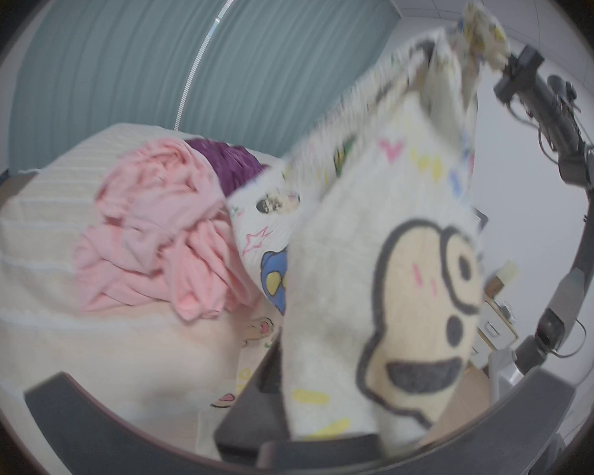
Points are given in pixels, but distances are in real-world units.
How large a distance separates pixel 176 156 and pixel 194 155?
0.023 meters

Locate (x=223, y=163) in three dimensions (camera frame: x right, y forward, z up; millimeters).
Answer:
(-120, 253, 121)

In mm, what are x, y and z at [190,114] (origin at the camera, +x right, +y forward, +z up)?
(-806, 986, 929)

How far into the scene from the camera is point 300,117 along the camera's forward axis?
58.85 inches

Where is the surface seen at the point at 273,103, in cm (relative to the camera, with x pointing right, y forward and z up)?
(-21.1, 126.9, 118.3)

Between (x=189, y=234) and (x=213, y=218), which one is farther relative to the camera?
(x=213, y=218)

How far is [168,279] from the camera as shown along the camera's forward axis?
0.129 metres

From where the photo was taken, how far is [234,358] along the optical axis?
0.131 m

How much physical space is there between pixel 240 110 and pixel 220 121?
0.194 metres

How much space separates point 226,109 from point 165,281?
1512mm

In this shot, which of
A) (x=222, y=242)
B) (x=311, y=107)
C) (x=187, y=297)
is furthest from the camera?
(x=311, y=107)

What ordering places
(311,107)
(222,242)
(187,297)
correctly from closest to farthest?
1. (187,297)
2. (222,242)
3. (311,107)

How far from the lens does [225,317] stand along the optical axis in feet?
0.528

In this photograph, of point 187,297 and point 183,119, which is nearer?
point 187,297

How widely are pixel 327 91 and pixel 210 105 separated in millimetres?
1163

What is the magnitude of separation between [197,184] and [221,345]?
165 mm

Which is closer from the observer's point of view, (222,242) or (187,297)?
(187,297)

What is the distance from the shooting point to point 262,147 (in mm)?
1503

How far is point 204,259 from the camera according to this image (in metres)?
0.147

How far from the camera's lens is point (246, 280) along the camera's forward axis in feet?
0.525

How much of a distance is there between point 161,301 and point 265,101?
1.650m

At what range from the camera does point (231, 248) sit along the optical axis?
0.533 feet

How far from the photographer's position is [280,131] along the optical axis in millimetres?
1494
